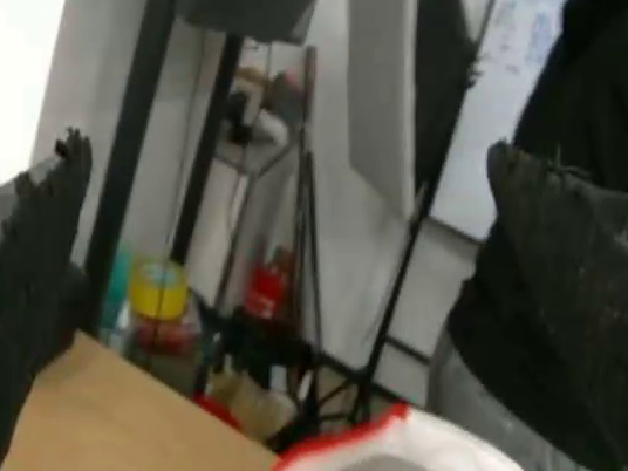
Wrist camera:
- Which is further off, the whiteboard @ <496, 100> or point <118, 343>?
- The whiteboard @ <496, 100> lies farther out.
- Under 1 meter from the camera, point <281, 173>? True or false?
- false
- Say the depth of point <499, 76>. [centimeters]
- It's roughly 281.1 centimeters from the lens.
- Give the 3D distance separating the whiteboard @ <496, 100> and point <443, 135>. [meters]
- The distance is about 1.171 meters.
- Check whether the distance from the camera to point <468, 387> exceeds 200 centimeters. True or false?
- false
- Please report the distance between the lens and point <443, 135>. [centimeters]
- 179.7 centimeters from the camera.
